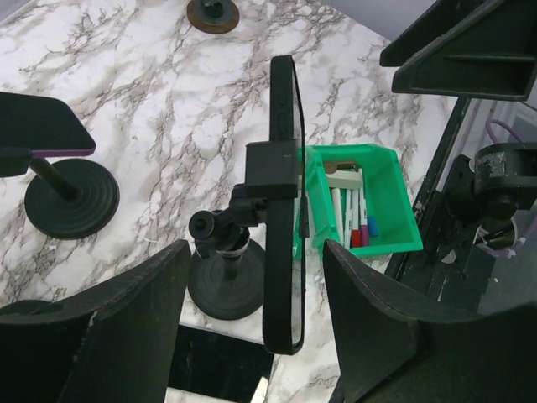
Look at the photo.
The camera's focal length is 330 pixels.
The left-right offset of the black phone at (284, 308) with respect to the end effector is 0.012 m right.
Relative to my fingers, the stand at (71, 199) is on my left.
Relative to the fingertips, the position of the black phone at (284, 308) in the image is lower.
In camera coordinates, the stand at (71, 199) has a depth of 0.421 m.
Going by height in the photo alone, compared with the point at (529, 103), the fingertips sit lower.
